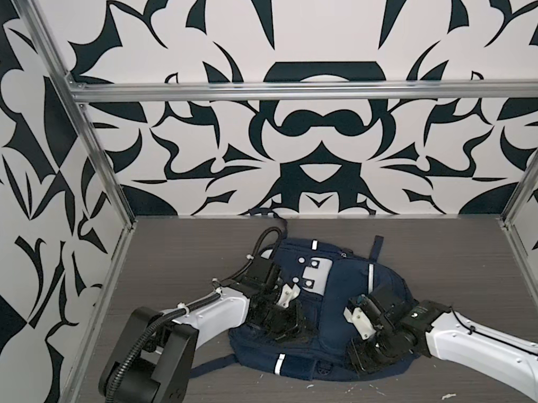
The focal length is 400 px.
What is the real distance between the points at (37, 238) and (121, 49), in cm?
45.9
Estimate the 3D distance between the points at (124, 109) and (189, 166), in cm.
21.6
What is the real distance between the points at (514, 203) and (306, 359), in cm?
81.4
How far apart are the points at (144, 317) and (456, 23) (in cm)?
86.0
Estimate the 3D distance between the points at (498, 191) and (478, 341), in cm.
81.7
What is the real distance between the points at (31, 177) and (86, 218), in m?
0.238
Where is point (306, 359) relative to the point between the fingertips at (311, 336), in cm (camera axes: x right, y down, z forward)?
-1.2, 5.0, -1.3
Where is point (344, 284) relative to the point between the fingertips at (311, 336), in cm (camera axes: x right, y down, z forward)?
8.2, -11.4, 6.6
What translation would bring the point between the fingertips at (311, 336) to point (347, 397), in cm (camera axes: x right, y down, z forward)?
7.9, 13.2, -2.4
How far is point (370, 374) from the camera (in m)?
0.876
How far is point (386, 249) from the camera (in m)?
1.187
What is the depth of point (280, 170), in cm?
116.6
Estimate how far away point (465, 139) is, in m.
1.093
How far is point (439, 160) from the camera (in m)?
1.155
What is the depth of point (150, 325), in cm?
54.7
